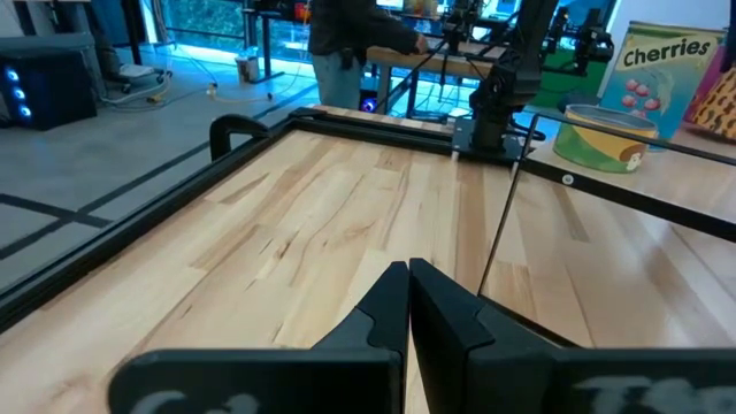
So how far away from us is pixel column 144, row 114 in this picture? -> 2917 millimeters.
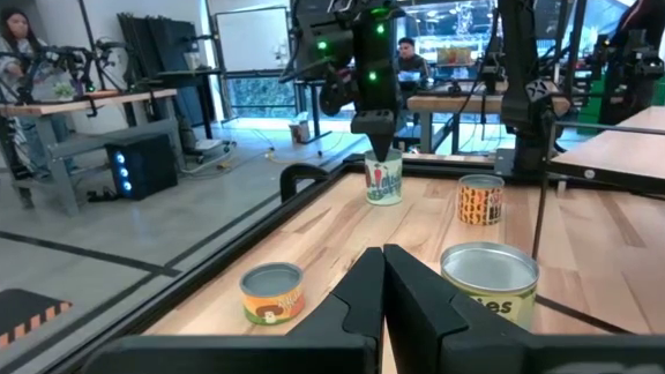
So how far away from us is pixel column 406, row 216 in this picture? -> 582 millimeters.
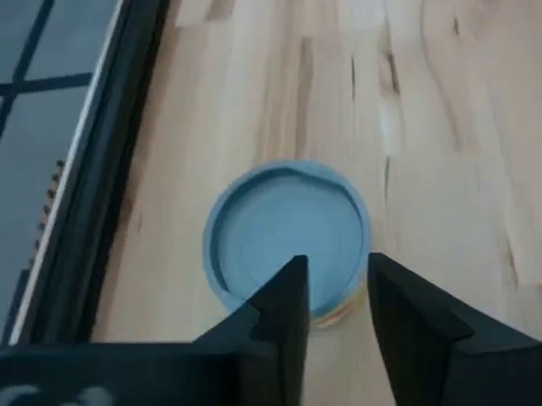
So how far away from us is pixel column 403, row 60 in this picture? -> 189 millimeters.
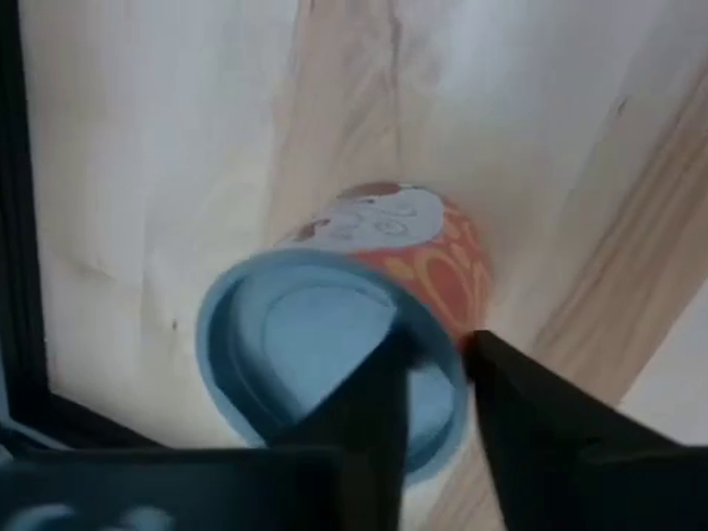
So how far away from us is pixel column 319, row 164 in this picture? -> 152 millimeters.
